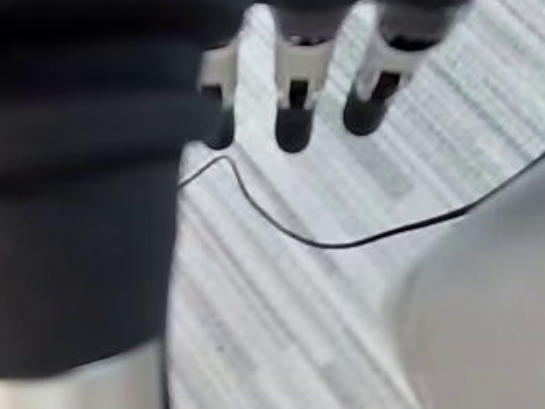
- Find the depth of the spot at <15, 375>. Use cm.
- The spot at <15, 375> sits about 6.2 cm away.
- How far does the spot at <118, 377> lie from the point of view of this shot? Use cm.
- Looks like 6.3 cm.
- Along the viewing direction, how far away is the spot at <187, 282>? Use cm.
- The depth is 69.0 cm.
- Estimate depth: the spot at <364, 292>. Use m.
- Depth: 0.622 m.
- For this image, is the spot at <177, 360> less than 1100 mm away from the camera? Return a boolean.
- True
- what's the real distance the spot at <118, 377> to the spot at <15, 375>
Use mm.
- Around 14 mm, point to point.
